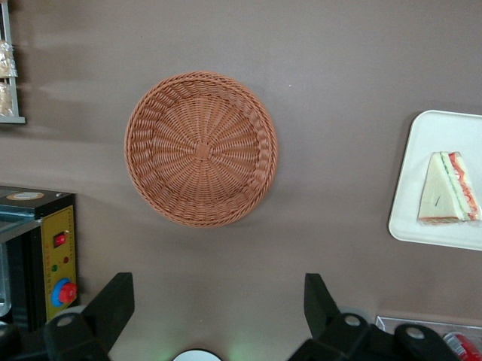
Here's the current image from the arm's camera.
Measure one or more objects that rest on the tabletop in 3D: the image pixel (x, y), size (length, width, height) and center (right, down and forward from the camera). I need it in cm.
1. round wicker basket: [201, 149]; [28.3, 28.3, 5.7]; [-7.5, -5.6, 57.6] cm

